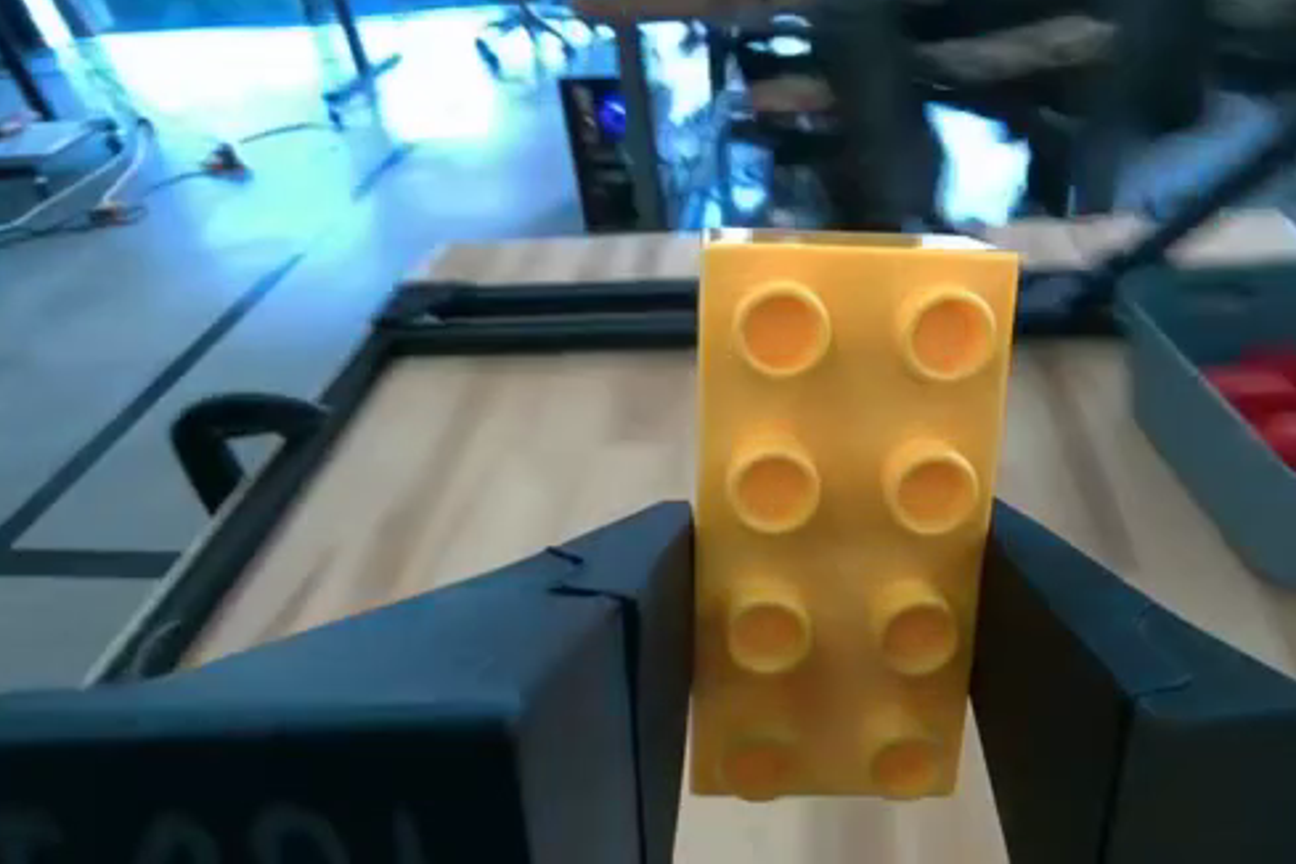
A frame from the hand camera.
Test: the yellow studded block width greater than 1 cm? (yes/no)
yes
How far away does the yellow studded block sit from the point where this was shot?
Close to 8.8 cm.
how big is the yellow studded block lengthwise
Maybe 6.1 cm.
